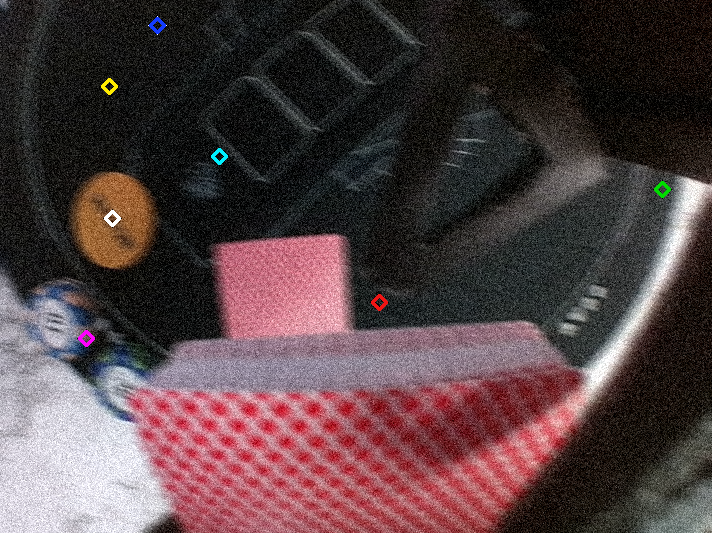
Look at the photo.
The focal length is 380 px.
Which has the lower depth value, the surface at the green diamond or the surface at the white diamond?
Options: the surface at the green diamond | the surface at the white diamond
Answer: the surface at the white diamond
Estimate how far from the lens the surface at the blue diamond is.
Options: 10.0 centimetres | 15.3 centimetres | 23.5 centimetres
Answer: 15.3 centimetres
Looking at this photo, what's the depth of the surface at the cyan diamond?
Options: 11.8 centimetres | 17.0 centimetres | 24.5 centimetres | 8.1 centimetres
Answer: 17.0 centimetres
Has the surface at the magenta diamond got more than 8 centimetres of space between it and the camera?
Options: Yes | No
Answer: Yes
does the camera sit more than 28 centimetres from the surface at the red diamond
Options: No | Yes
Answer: No
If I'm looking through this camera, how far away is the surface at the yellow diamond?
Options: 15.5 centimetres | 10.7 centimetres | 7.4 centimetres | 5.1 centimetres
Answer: 15.5 centimetres
